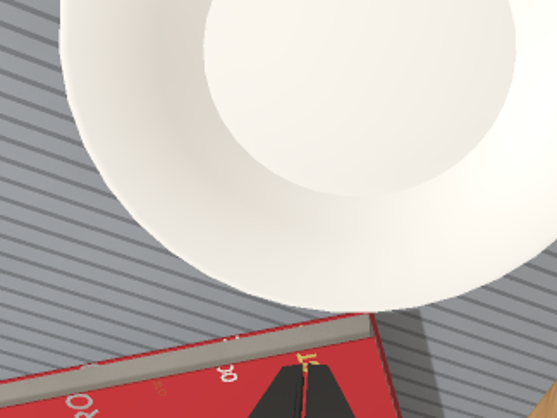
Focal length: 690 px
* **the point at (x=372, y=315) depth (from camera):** 0.302m.
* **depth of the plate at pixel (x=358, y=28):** 0.231m.
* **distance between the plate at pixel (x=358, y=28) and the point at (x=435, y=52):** 0.029m.
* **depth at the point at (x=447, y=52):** 0.232m.
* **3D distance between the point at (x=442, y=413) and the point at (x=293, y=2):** 0.211m.
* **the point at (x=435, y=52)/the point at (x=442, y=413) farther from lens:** The point at (x=442, y=413).
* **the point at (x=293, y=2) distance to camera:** 0.228m.
